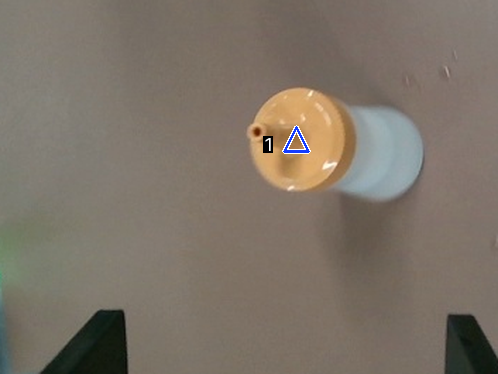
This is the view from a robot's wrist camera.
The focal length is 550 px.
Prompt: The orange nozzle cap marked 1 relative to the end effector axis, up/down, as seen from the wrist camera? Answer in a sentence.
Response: In the gripper's frame, the orange nozzle cap marked 1 sits relative to its pointing line, up or down, at 40 millimetres up.

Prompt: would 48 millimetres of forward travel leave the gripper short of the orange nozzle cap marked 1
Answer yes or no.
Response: yes

